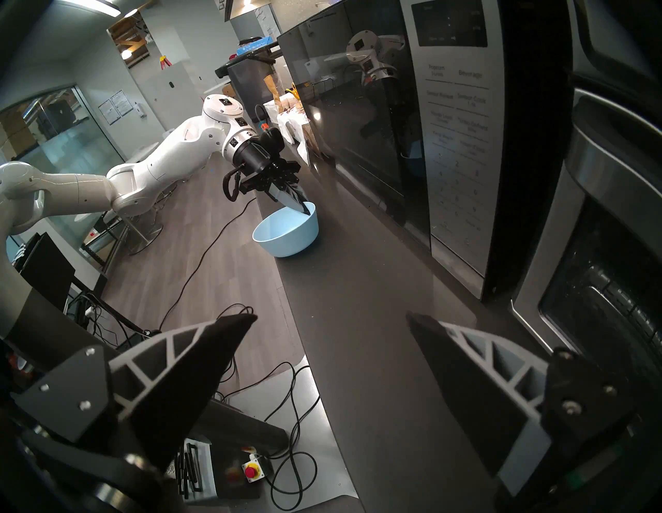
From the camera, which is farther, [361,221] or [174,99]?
[174,99]

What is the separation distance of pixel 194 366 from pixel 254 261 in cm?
188.6

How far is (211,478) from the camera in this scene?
2.106 ft

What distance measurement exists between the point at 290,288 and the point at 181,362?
12.60 inches

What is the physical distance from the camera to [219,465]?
0.731 meters

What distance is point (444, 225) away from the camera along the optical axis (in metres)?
0.259

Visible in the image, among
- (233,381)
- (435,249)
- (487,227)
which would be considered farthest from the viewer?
(233,381)

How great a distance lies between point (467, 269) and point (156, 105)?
543.7 centimetres

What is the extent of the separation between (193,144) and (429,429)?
56.2 cm

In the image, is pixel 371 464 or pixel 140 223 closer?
pixel 371 464

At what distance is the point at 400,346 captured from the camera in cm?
27.2

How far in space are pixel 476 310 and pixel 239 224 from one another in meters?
2.344

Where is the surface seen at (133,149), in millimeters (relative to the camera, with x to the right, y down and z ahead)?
(-3502, -1816, 4009)

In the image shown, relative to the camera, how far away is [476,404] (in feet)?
0.214

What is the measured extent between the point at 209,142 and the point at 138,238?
347.2 centimetres

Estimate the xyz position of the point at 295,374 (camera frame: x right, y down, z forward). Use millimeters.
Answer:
(-144, 558, 1094)

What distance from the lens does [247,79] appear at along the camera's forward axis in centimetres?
114.7

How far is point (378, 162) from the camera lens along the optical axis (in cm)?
34.1

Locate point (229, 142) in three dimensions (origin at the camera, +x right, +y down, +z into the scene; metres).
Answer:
(-0.181, -0.198, 0.446)

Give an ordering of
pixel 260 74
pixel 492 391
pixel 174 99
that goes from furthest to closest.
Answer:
pixel 174 99 → pixel 260 74 → pixel 492 391

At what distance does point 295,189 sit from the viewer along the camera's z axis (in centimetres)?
46.0

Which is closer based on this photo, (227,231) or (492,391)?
(492,391)

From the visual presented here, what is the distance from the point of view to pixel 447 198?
230 mm
